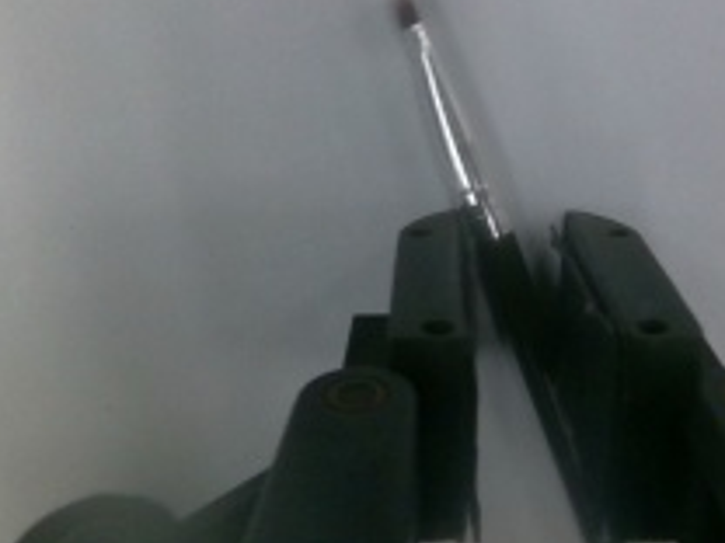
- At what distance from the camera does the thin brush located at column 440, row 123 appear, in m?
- 0.104 meters
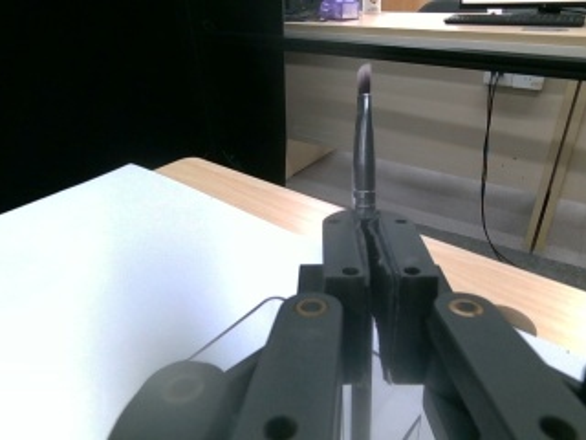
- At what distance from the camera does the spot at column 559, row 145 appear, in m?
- 1.143 meters
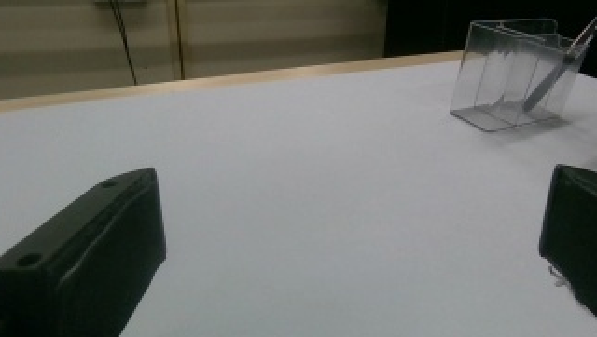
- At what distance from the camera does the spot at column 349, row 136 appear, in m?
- 0.382 meters
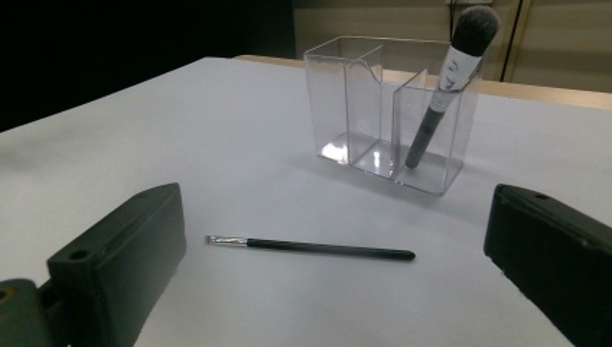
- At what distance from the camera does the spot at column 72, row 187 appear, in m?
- 0.320 meters
